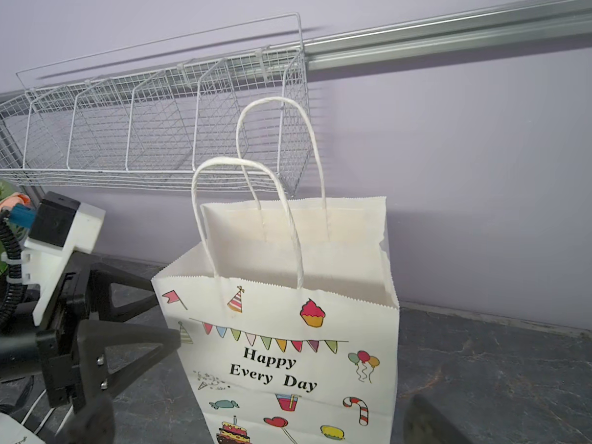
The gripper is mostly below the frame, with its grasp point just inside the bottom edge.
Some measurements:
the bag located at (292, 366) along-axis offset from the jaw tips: 14 centimeters
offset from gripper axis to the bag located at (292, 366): right 3 centimeters, down 14 centimeters
